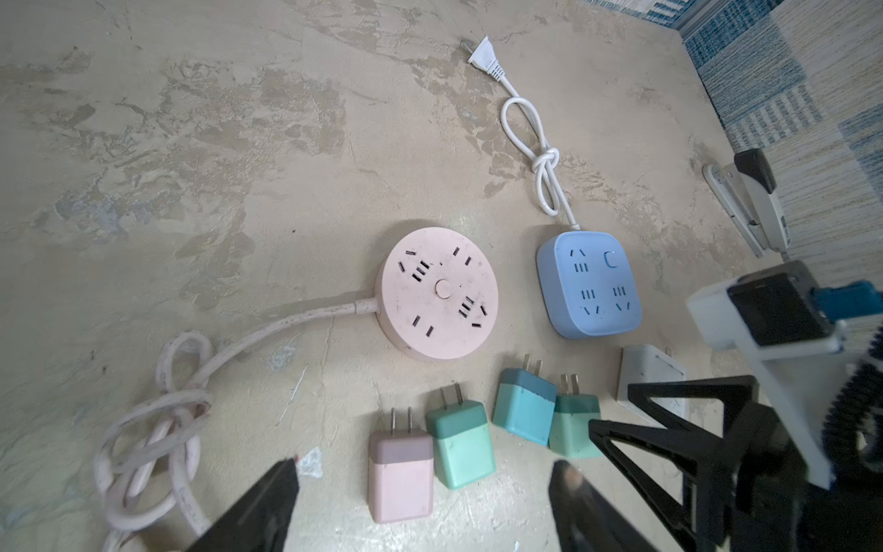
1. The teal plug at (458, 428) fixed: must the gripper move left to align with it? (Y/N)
N.
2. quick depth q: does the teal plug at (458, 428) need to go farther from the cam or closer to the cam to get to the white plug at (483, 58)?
Farther.
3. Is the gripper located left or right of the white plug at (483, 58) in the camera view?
Left.
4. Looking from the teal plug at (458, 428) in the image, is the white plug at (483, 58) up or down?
Up.
